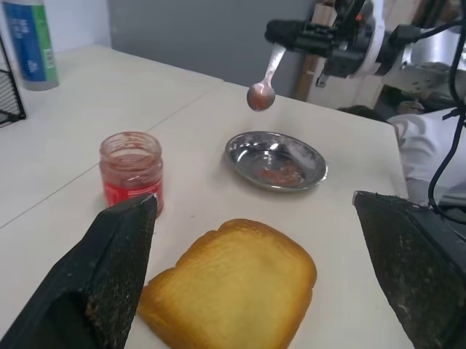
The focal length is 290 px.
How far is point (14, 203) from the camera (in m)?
0.282
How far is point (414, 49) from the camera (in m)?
0.284
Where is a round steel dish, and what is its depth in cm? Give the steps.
Pixel: (275, 161)
Edges: (225, 149), (326, 175)
Apparent size = √((326 - 225)² + (175 - 149)²) = 104 px
Physical size ≈ 13.5 cm
Depth = focal length × physical size / apparent size = 290 × 13.5 / 104 = 37.6 cm
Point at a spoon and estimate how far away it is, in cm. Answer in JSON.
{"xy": [261, 94], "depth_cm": 28.5}
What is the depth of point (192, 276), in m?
0.219
